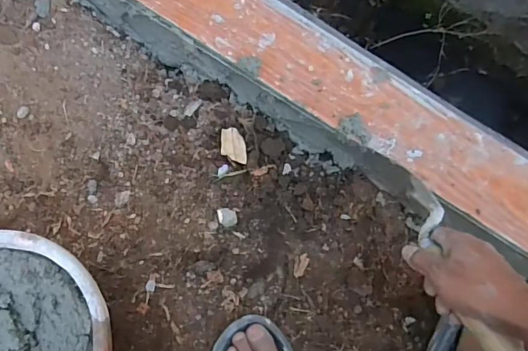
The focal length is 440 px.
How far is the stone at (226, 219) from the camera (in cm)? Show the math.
Edge pixels: (217, 218), (237, 218)
True size ~ 2.6 cm
Size in the image = 237 - 217 = 20 px
Distance = focal length * true size / size in the image = 440 * 2.6 / 20 = 57.2 cm
